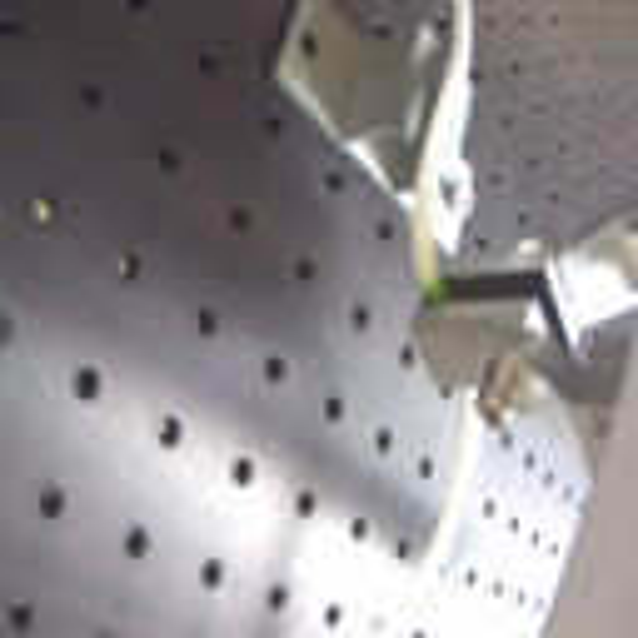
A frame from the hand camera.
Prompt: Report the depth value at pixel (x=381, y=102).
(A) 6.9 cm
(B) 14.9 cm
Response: (B) 14.9 cm

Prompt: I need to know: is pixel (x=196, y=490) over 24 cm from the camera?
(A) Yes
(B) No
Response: (B) No

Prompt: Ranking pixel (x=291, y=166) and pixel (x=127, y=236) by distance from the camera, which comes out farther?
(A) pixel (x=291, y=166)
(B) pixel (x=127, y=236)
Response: (A) pixel (x=291, y=166)

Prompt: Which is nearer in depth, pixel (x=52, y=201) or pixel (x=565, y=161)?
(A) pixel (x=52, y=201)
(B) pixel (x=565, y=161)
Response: (A) pixel (x=52, y=201)

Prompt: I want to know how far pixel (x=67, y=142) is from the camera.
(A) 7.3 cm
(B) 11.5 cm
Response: (B) 11.5 cm

